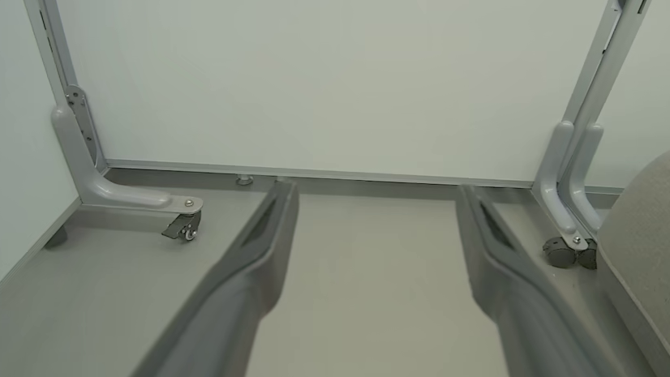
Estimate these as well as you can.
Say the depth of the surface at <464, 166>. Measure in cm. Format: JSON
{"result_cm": 86}
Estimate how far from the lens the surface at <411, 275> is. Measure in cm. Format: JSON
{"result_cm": 75}
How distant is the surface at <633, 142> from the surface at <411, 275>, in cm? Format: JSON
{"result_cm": 58}
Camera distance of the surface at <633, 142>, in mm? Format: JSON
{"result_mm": 819}
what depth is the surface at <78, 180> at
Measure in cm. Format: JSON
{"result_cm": 72}
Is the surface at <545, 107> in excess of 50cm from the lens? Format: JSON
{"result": true}
